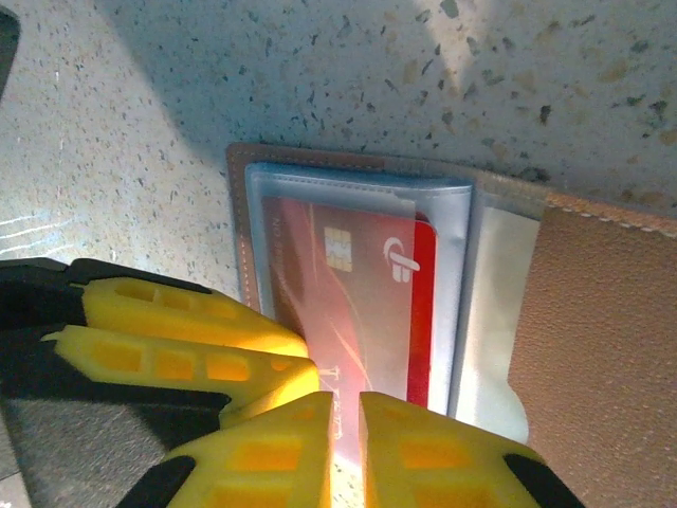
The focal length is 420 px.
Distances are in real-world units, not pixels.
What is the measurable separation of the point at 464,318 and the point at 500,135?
0.142ft

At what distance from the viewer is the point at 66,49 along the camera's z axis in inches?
7.55

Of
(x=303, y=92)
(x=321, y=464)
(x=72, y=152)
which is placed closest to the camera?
(x=321, y=464)

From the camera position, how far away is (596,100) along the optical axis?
7.4 cm

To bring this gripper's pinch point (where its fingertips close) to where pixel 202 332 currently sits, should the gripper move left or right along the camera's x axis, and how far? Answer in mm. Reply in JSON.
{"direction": "left", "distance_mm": 39}

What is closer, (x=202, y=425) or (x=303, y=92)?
(x=202, y=425)

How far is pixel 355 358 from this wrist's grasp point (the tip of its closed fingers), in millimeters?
24

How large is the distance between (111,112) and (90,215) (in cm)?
8.1

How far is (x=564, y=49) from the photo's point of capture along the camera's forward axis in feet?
0.244

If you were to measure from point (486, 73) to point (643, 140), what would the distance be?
0.031 meters

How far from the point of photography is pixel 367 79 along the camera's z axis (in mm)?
101

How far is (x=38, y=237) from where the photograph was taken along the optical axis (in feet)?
1.055

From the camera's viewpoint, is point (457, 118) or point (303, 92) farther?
point (303, 92)

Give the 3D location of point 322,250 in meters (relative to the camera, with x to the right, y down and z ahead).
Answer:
(-0.005, -0.002, 0.110)

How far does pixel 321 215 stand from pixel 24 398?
0.228 ft

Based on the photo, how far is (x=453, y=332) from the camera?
10.1cm

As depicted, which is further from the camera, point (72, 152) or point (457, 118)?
point (72, 152)

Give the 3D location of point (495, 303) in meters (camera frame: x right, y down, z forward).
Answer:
(0.037, 0.011, 0.098)

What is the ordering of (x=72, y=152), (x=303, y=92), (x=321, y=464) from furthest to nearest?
(x=72, y=152), (x=303, y=92), (x=321, y=464)

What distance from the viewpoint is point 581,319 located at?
3.40 inches

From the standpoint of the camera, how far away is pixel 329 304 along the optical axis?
115 mm

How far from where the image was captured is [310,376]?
0.109 metres

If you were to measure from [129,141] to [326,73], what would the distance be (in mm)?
117

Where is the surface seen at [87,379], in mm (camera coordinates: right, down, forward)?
(-46, 22, 75)

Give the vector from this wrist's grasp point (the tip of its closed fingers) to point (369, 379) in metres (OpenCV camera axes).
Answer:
(0.007, -0.001, 0.022)

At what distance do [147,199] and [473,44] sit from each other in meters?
0.158

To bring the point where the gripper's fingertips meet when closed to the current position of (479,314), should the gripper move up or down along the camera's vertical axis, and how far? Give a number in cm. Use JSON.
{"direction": "up", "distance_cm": 2.1}
